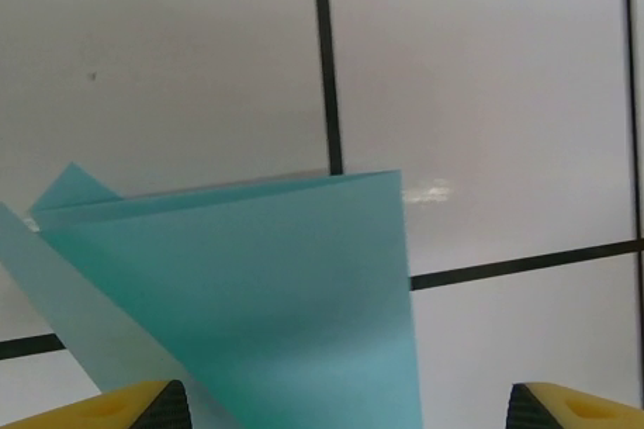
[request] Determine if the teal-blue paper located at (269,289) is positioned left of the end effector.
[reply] yes
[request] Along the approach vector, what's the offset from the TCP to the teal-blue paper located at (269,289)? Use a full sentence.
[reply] The forward offset of the teal-blue paper located at (269,289) from the gripper's fingertips along the tool axis is 44 millimetres.
